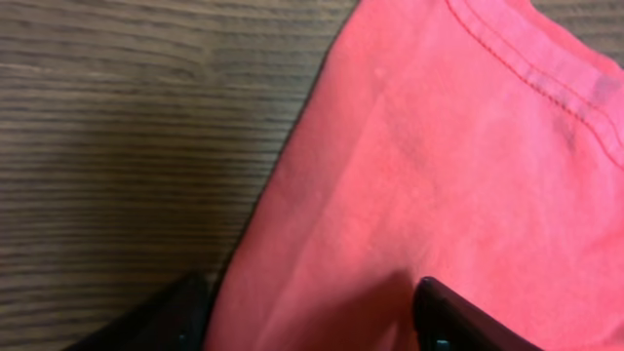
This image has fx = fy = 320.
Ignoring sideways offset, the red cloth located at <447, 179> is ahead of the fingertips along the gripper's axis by 1.1 in.
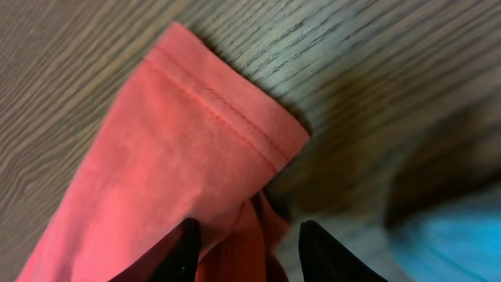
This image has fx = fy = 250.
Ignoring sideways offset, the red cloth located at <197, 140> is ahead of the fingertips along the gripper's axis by 1.0 in.
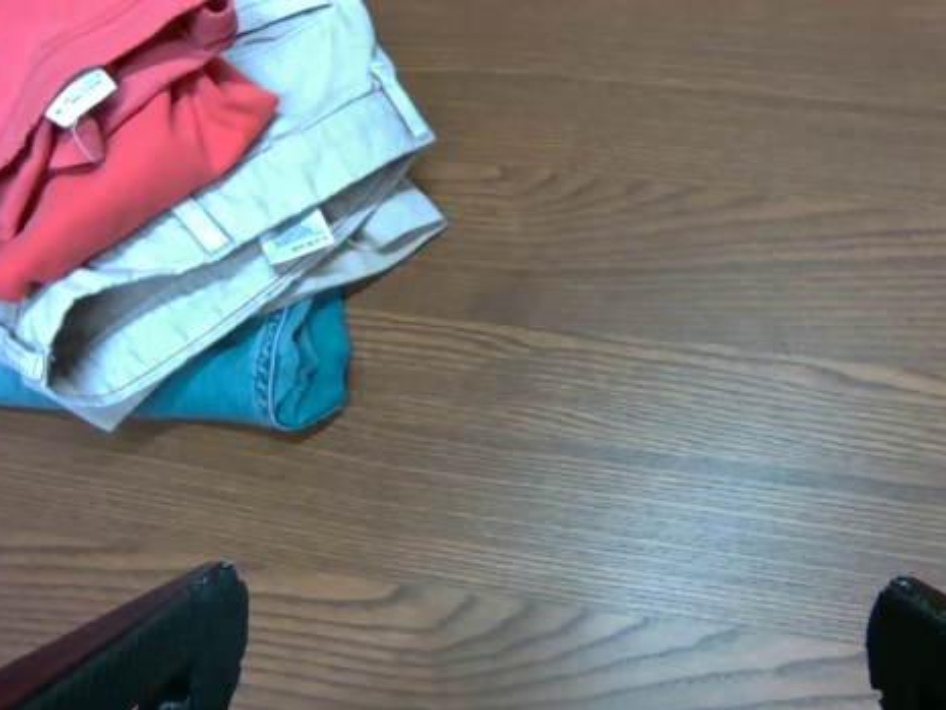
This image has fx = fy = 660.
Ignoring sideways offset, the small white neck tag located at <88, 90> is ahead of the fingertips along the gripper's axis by 9.7 in.
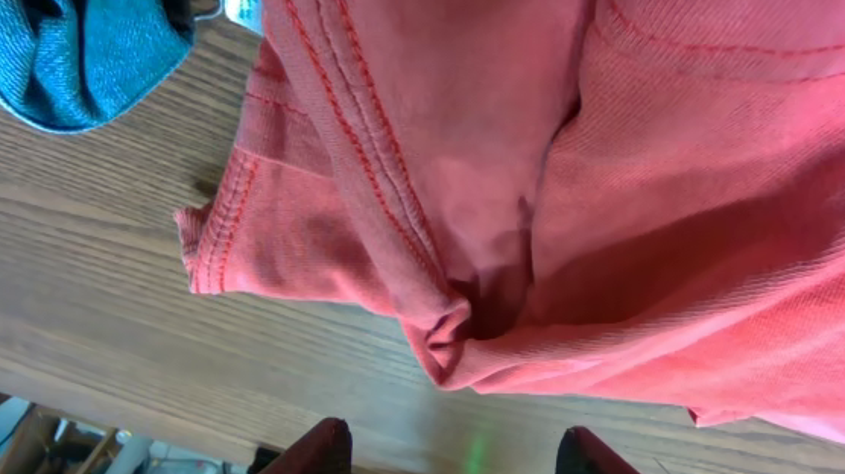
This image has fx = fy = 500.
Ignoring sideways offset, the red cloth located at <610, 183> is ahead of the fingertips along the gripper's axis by 1.5 in.
